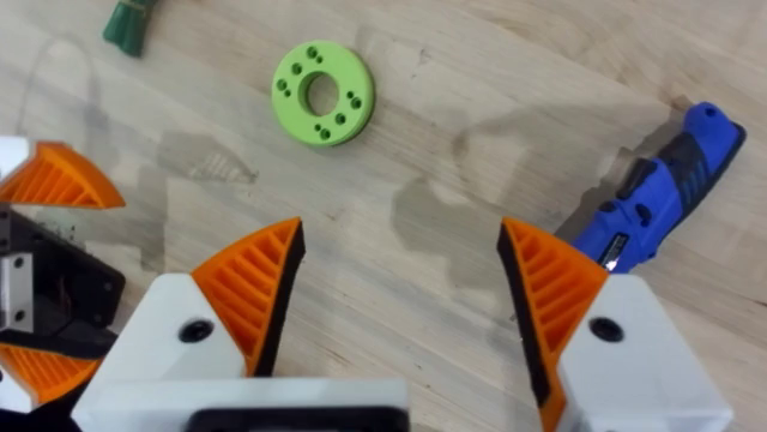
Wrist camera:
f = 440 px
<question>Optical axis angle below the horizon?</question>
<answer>Approx. 74 degrees.</answer>
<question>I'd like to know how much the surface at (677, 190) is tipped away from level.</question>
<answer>Approx. 4 degrees.</answer>
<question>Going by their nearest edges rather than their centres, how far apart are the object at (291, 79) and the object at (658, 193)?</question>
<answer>Approx. 19.5 cm.</answer>
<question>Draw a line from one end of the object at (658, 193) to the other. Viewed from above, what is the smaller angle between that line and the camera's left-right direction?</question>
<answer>Approx. 56 degrees.</answer>
